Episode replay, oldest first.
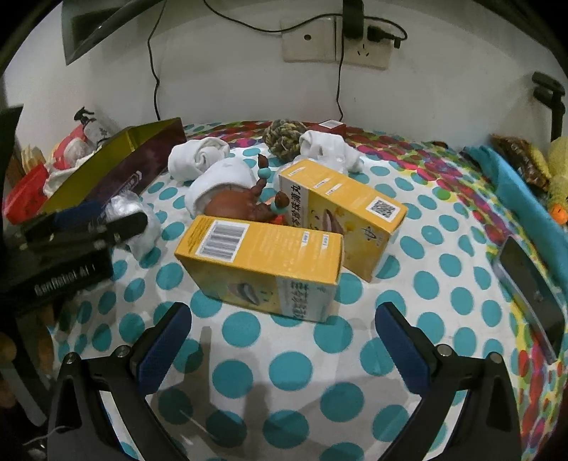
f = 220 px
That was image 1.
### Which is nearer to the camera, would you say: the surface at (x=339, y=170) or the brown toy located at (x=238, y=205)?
The brown toy located at (x=238, y=205).

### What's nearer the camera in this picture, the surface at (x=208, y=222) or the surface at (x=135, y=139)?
The surface at (x=208, y=222).

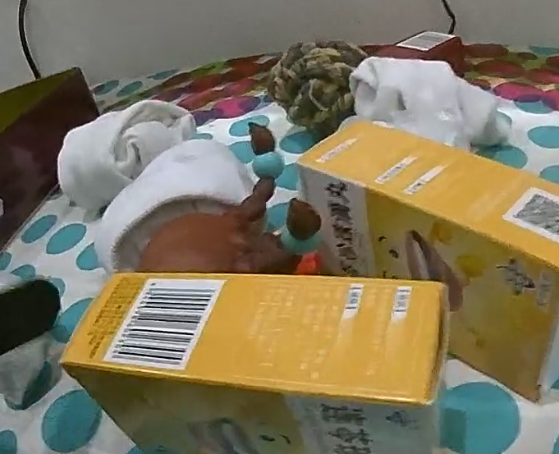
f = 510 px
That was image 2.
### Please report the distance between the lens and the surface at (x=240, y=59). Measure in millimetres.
407 millimetres.

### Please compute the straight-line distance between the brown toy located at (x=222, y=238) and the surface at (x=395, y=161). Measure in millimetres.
57 millimetres.

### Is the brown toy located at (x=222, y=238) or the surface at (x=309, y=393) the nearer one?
The surface at (x=309, y=393).

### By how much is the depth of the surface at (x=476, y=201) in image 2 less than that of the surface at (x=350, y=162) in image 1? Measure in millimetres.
90 millimetres.

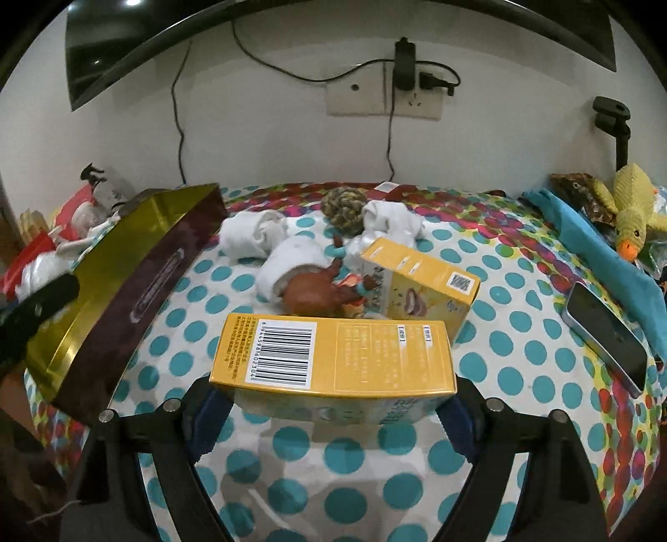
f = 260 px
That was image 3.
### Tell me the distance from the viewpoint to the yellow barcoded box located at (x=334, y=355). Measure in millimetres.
83 millimetres.

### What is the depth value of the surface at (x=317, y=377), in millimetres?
78 millimetres.

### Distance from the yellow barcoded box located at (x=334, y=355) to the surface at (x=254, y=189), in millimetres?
406 millimetres.

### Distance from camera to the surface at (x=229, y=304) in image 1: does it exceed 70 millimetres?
Yep.

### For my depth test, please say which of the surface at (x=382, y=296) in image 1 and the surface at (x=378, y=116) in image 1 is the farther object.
The surface at (x=378, y=116) in image 1.

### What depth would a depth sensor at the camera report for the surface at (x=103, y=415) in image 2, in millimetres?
155 millimetres.

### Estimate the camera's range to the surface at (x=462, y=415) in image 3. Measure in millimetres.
68 millimetres.

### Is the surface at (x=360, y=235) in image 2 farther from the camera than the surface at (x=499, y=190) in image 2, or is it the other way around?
The surface at (x=360, y=235) in image 2.

